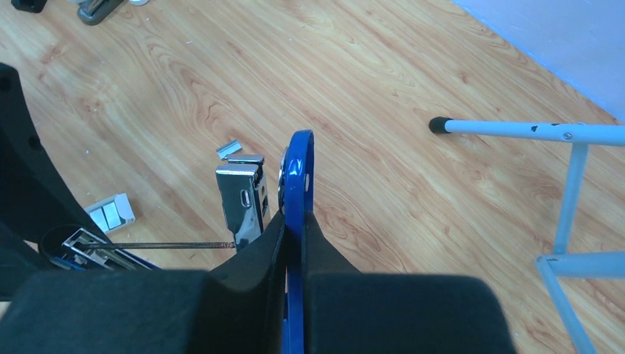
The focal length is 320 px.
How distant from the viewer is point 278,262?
86 millimetres

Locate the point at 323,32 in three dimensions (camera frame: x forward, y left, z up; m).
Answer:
(0.406, -0.017, 0.183)

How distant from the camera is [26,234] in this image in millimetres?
181

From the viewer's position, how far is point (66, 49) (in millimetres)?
381

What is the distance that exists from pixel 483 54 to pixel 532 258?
258 mm

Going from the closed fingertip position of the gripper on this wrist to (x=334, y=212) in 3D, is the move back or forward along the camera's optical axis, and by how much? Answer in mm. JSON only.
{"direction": "forward", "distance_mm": 192}

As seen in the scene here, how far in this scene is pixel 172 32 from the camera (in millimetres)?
395

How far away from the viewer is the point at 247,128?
363mm

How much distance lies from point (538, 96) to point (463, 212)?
7.46 inches

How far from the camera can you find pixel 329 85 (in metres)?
0.385

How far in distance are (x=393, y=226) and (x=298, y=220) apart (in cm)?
24.3

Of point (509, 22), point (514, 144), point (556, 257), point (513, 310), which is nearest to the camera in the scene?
point (556, 257)

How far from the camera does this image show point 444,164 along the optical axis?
364mm

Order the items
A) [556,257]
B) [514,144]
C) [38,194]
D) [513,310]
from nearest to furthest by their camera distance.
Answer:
[38,194], [556,257], [513,310], [514,144]

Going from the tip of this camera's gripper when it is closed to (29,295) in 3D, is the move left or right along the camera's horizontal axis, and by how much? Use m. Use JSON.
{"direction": "left", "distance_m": 0.022}

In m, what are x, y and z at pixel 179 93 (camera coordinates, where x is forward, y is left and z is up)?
(0.372, 0.153, 0.096)

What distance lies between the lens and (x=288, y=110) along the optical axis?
37.2 centimetres

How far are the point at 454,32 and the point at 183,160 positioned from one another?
38.0 cm

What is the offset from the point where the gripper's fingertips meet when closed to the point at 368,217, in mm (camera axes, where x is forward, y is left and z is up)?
(193, -69, -26)

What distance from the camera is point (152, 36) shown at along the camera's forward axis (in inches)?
15.42

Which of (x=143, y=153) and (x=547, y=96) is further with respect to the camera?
(x=547, y=96)

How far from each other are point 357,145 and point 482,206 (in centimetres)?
15.4

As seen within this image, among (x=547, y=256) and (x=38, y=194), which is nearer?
(x=38, y=194)

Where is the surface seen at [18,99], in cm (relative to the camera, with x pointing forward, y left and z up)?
(16.7, 15.4, 4.0)

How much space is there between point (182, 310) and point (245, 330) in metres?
0.025

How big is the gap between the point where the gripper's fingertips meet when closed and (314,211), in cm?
19.2

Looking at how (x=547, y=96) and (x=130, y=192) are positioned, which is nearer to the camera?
(x=130, y=192)
